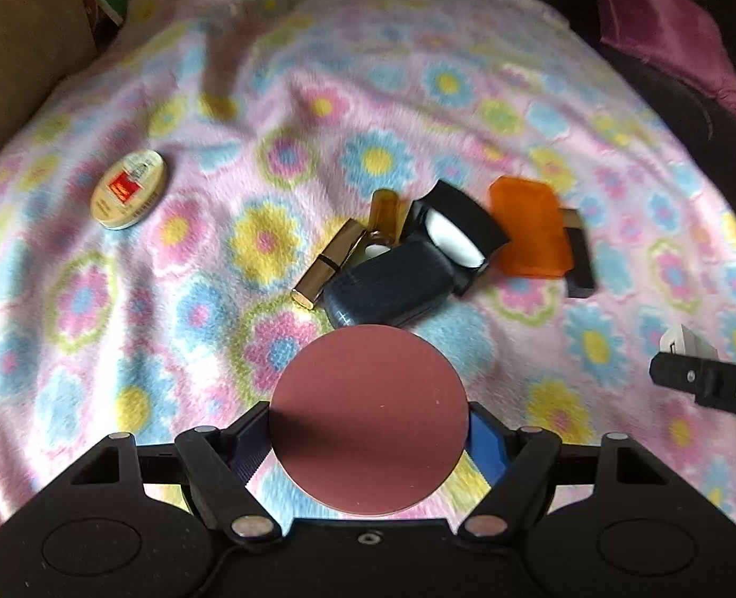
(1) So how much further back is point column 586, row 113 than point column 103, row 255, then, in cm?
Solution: About 13.4 cm
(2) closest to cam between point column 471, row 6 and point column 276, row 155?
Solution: Point column 276, row 155
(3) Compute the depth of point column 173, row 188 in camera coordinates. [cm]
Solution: About 27.4 cm
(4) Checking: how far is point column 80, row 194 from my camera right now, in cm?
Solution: About 26.6 cm
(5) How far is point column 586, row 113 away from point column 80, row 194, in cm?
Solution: About 54.3 cm
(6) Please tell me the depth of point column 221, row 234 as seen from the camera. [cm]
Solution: About 26.7 cm
